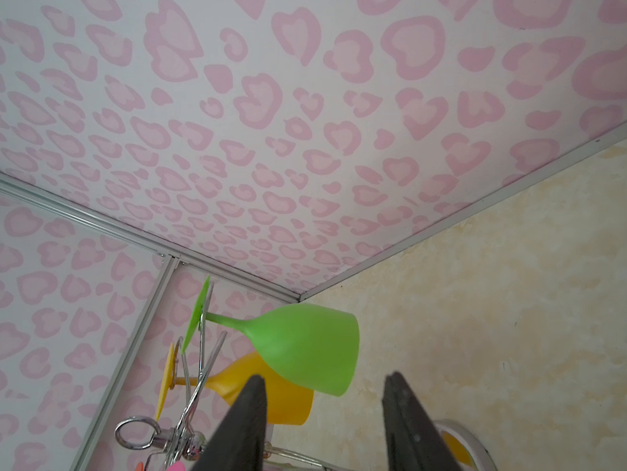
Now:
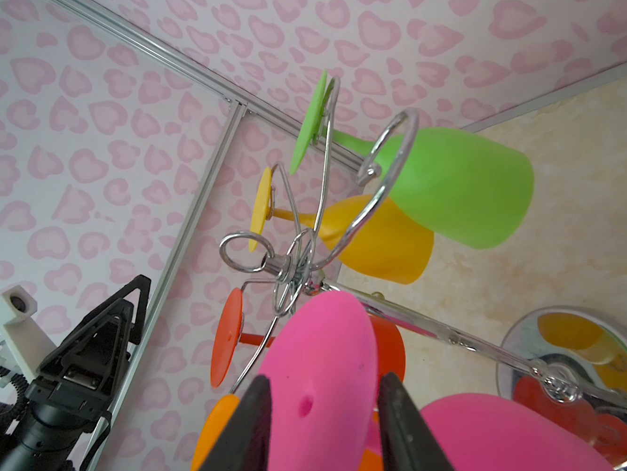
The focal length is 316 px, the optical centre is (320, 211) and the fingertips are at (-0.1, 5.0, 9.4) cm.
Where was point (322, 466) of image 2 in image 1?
out of view
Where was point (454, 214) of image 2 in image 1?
[306, 370]
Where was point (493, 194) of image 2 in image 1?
[331, 349]
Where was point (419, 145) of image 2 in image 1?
[279, 318]
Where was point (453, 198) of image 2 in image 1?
[306, 357]
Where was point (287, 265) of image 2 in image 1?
[171, 437]
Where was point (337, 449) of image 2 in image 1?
out of view
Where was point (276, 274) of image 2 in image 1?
[162, 447]
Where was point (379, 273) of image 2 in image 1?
[278, 419]
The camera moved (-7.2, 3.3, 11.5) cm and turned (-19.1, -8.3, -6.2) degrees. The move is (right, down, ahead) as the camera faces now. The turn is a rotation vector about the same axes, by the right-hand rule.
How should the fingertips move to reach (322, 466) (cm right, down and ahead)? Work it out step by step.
Same point in image 1: out of view, so can't triangulate
Estimated depth ≈ 8.0 cm
Right of the camera ≈ 0.0 cm
Down from the camera ≈ 6.0 cm
From the fingertips = (right, down, depth) - fingertips = (0.0, 6.0, 8.0) - (-0.1, 5.0, 9.4) = (0.1, 1.0, -1.4) cm
Would closing now pinch that exact spot? yes
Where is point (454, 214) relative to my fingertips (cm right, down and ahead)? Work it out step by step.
Same point in image 1: (306, 370)
Lens distortion: small
With the camera's turn undone = (306, 370) rotated by (19.1, 8.3, 6.2) degrees = (341, 254)
Parallax in x = 341 - 454 = -113 px
Pixels from centre = 341 - 320 = 21 px
Depth = (focal length · move right - pixels from centre · move ahead) / parallax = (316 · (-7.2) - 21 · 11.5) / (-113) = (-2275.2 - 241.5) / (-113) = -2516.7 / (-113) = 22.3 cm
Right of the camera = (x - centre x) · depth / focal length = (454 - 320) · 22.3 / 316 = 9.5 cm
Down from the camera = (y - centre y) · depth / focal length = (214 - 211) · 22.3 / 316 = 0.2 cm
From the fingertips = (right, down, depth) - fingertips = (9.5, 0.2, 22.3) - (-0.1, 5.0, 9.4) = (9.6, -4.8, 12.9) cm
Would closing now pinch that exact spot? no
